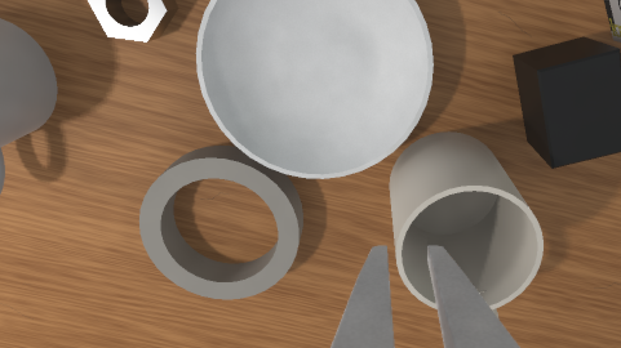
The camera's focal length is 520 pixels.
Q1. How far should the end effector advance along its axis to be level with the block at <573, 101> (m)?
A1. 0.144 metres.

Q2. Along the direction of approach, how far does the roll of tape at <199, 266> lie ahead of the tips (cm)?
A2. 18.8 centimetres.

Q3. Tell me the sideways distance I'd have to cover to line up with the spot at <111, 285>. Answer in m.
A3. Left: 0.199 metres.

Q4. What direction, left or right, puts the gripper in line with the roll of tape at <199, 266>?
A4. Left.

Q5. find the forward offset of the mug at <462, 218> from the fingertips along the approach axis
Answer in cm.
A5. 19.6 centimetres.

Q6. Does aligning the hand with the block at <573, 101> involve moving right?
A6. Yes.

